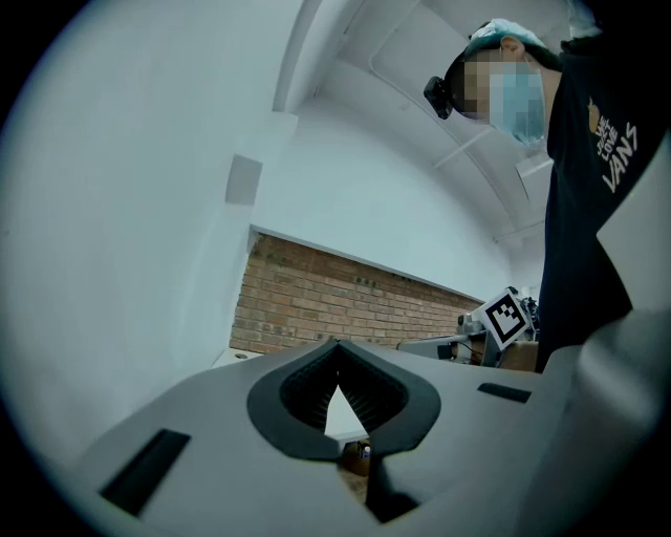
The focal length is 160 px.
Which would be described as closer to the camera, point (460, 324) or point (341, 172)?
point (460, 324)

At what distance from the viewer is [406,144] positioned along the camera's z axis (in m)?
1.525

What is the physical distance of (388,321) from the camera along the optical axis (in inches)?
44.89

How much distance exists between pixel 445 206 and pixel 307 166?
155.9cm

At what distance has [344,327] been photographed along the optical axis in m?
1.003

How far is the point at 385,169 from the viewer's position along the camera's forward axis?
124.3 centimetres

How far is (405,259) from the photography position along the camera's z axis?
1120mm

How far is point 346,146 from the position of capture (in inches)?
44.35

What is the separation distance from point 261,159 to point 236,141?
0.154 meters

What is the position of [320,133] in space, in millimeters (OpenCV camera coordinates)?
(-132, -1091, 1054)

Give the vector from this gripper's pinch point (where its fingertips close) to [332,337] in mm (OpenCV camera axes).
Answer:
(-32, 395, 851)

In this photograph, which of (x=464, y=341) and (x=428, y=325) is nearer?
(x=464, y=341)

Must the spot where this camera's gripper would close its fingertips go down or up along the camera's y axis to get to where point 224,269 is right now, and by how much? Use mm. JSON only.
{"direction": "up", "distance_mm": 47}

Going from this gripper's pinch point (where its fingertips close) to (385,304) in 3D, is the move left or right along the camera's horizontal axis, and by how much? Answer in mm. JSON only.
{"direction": "right", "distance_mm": 364}

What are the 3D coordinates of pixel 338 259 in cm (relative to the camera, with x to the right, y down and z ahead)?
(1.1, -5.5, 107.9)

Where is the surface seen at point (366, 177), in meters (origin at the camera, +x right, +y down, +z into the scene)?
(0.234, -0.704, 1.127)

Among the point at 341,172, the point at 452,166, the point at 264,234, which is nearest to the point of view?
the point at 264,234

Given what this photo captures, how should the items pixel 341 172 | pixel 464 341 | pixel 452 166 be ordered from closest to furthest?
1. pixel 464 341
2. pixel 341 172
3. pixel 452 166

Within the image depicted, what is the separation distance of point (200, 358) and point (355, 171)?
1482 millimetres

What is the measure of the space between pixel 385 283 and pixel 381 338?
0.416m

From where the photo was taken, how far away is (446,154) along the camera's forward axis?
1510 mm

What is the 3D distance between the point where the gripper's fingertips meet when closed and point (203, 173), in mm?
710

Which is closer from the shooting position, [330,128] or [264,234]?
[264,234]

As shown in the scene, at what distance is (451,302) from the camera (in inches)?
58.90

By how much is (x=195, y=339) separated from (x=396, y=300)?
1.298 m

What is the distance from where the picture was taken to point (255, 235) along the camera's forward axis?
878 mm

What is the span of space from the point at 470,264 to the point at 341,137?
1.935 metres
